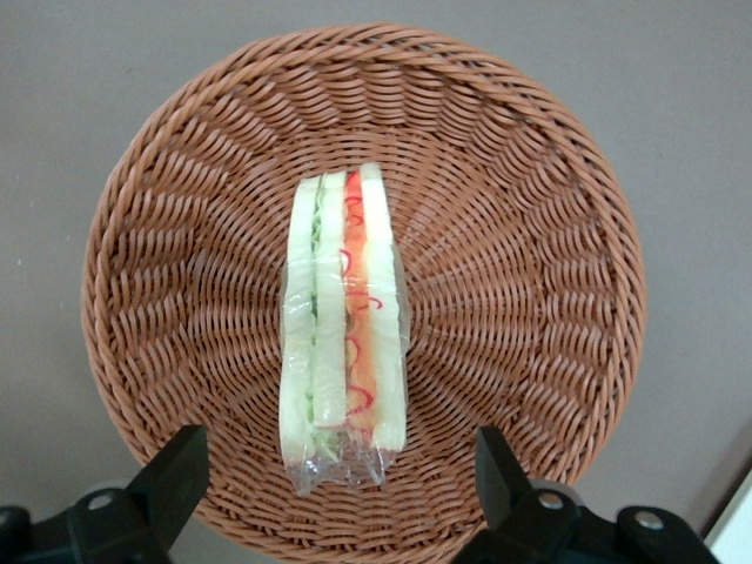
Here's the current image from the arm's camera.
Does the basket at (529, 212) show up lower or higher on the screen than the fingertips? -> higher
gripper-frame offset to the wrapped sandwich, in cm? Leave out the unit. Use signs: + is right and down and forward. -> [0, -3, 3]
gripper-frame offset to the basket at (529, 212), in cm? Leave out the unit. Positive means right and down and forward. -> [10, -8, 11]
